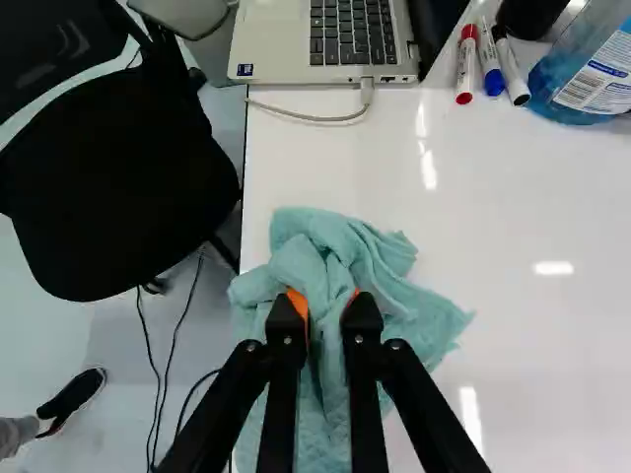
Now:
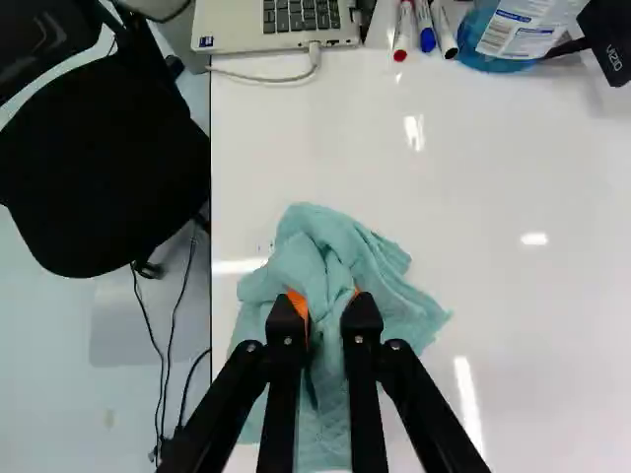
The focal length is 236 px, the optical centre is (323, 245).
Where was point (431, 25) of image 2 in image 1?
[499, 66]
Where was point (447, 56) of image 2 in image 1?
[516, 103]
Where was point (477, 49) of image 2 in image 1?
[556, 100]
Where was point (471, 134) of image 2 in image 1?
[548, 196]
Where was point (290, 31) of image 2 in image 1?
[340, 64]
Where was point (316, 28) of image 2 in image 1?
[370, 62]
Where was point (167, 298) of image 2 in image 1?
[170, 313]
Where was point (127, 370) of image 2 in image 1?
[122, 389]
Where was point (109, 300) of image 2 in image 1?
[110, 312]
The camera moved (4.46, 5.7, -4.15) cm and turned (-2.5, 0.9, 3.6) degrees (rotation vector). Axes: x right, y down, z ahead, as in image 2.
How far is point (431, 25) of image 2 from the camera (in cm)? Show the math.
Same point in image 1: (499, 66)
Lens distortion: too large to triangulate
Depth by eye ≈ 30.2 cm
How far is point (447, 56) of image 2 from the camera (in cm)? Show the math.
Same point in image 1: (516, 103)
Lens distortion: small
With the camera's turn undone = (516, 103) rotated by (2.5, -0.9, -3.6) degrees = (506, 78)
Disparity in x = 506 - 447 = 59 px
Pixels from centre = 506 - 323 = 183 px
Depth = (focal length * move right - pixels from centre * move ahead) / disparity = (236 * 4.46 - 183 * (-4.15)) / 59 = (1052.56 - (-759.45)) / 59 = 1812.01 / 59 = 30.7 cm
